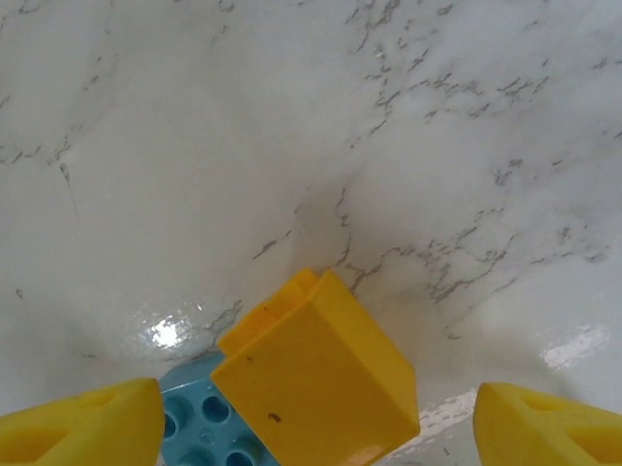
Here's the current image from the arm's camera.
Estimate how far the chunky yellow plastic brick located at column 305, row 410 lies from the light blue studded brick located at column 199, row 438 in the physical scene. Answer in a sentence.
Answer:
A straight line from the light blue studded brick located at column 199, row 438 to the chunky yellow plastic brick located at column 305, row 410 would be 0.037 m long.
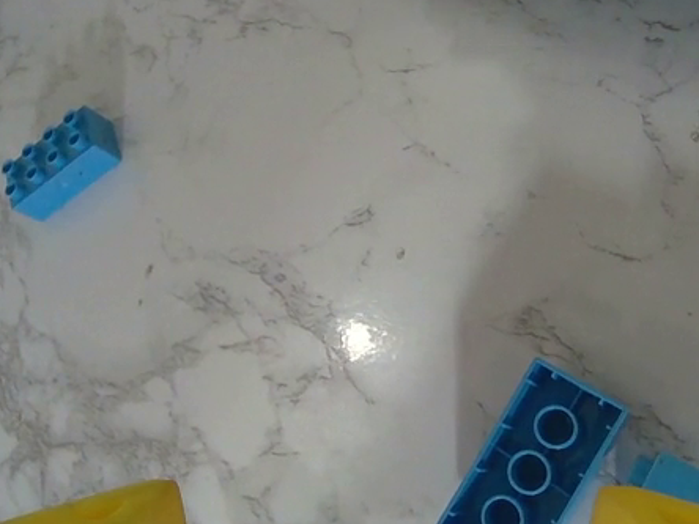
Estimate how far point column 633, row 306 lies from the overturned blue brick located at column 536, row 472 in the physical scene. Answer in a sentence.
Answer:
A straight line from the overturned blue brick located at column 536, row 472 to point column 633, row 306 would be 0.066 m long.
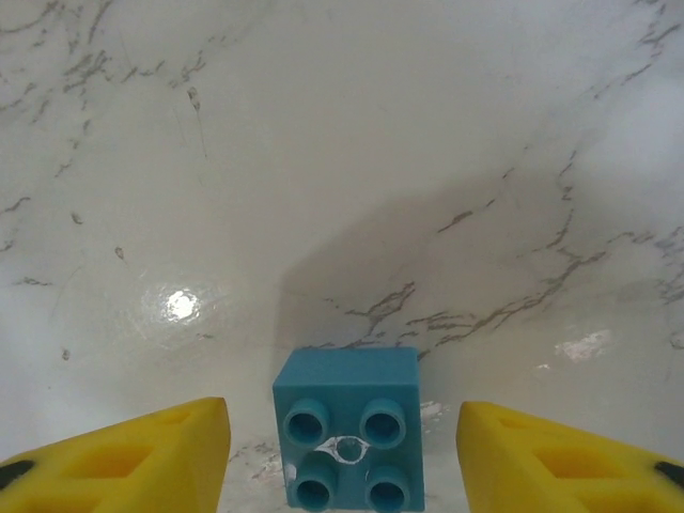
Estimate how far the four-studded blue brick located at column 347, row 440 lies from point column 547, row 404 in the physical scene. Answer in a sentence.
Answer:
A straight line from point column 547, row 404 to the four-studded blue brick located at column 347, row 440 would be 0.051 m long.
